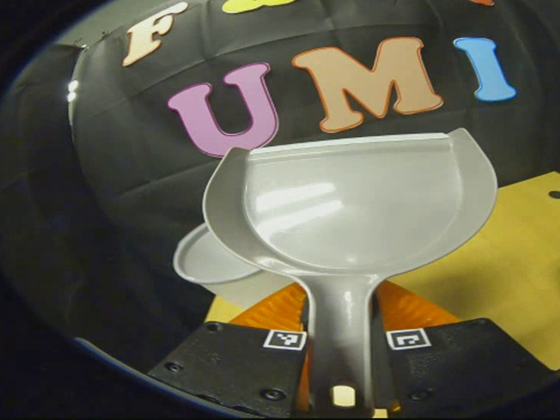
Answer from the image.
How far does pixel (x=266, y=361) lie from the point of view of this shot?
6.2 cm

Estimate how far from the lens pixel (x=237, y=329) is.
8.2 cm

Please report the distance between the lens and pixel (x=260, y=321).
9.6 cm

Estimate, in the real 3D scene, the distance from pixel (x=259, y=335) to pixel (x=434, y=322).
7.1 cm

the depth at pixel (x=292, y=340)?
7.4 cm

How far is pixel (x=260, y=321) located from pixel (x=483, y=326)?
9.0 cm

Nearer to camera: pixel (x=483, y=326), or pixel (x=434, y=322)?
pixel (x=483, y=326)

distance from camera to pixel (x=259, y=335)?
7.8 cm

